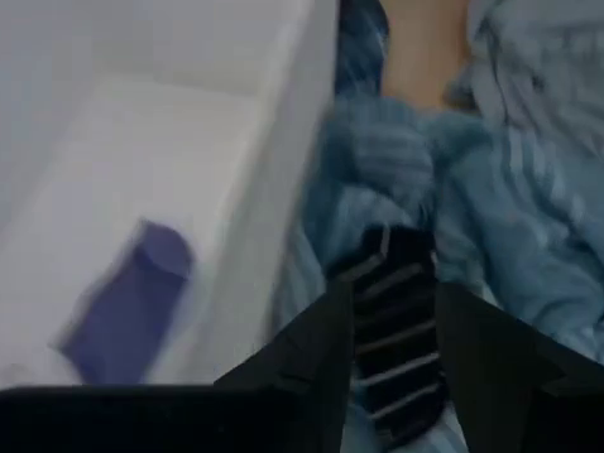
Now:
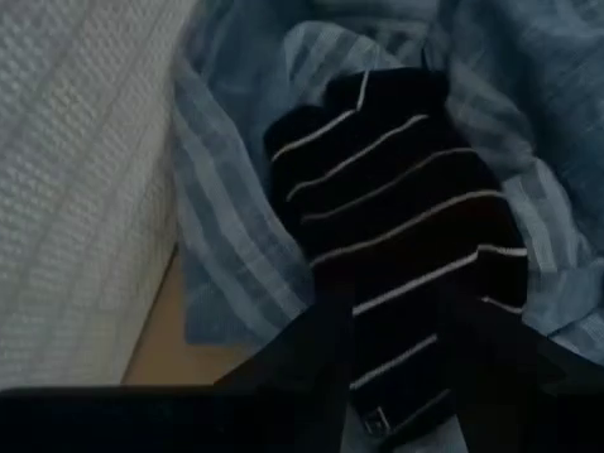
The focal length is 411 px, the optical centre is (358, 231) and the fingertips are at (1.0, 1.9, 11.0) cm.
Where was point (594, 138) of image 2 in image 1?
[514, 276]
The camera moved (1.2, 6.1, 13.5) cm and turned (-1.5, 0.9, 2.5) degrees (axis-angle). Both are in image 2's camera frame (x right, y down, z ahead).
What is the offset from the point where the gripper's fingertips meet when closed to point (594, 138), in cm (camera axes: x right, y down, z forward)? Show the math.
Match in image 1: (514, 276)
Lens distortion: small
With the camera's turn undone = (514, 276) rotated by (1.5, -0.9, -2.5) degrees = (508, 258)
Disparity in y = 258 - 138 = 120 px
Pixels from centre = 258 - 231 = 27 px
Depth = (focal length * move down - pixels from centre * move ahead) / disparity = (411 * 6.1 - 27 * 13.5) / 120 = (2507.1 - 364.5) / 120 = 2142.6 / 120 = 17.9 cm
Right of the camera = (x - centre x) * depth / focal length = (594 - 358) * 17.9 / 411 = 10.3 cm
Down from the camera = (y - centre y) * depth / focal length = (138 - 231) * 17.9 / 411 = -4.1 cm
Offset = (right, down, depth) - fingertips = (10.3, -4.1, 17.9) - (1.0, 1.9, 11.0) = (9.3, -6.0, 6.9) cm
Between the fingers? no
